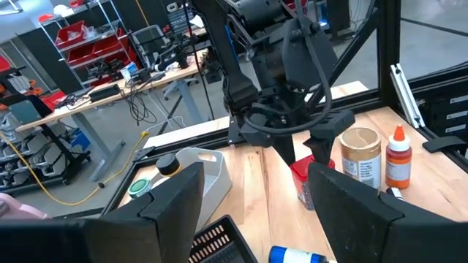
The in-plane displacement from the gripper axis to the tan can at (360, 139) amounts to 18.8 centimetres to the right and 8.2 centimetres down.
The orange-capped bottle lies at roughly 36.1 centimetres from the camera.
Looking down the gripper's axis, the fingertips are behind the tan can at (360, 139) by 25.6 centimetres.
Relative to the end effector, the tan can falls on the right.
